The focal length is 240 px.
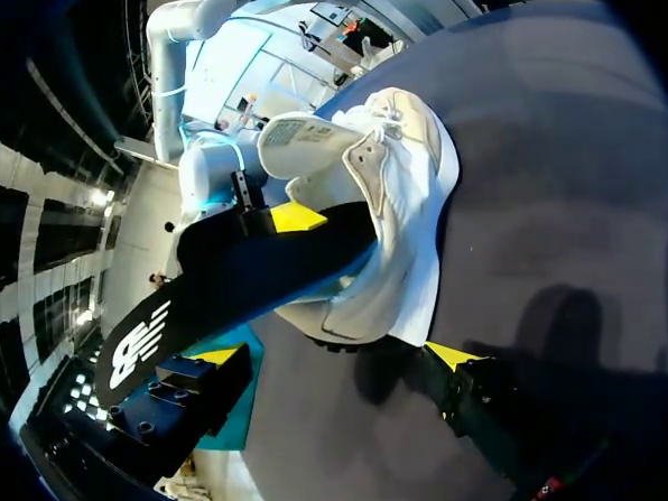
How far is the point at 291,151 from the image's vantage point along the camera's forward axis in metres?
0.170

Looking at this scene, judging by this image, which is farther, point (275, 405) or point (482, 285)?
point (275, 405)

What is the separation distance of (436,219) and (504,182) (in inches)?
2.78

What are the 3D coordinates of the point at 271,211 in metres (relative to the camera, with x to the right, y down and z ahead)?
(-0.049, -0.031, 0.180)

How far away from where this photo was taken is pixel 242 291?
11.1cm

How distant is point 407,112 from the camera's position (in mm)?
187

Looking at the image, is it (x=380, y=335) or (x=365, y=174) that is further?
(x=380, y=335)

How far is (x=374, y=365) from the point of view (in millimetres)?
208

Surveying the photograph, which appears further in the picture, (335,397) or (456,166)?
(335,397)

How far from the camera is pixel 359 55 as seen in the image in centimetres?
193.9

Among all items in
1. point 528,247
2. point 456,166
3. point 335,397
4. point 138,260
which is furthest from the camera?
point 138,260

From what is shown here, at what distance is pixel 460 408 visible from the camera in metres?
0.062

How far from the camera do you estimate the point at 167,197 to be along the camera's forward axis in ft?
18.226

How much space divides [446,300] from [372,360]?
94 millimetres

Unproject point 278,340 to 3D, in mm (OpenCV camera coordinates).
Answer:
(-96, 154, 380)

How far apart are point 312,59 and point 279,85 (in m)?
0.673

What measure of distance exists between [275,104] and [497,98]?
12.644 ft

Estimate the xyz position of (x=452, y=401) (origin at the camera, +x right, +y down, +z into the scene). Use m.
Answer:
(0.045, 0.058, 0.069)

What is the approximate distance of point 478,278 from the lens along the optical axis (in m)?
0.155

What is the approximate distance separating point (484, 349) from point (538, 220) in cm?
10.1

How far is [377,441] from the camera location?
16.8 centimetres

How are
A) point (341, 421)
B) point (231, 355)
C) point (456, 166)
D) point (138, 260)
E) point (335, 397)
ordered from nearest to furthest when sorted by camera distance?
point (231, 355) < point (456, 166) < point (341, 421) < point (335, 397) < point (138, 260)

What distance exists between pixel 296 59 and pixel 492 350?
3946 millimetres
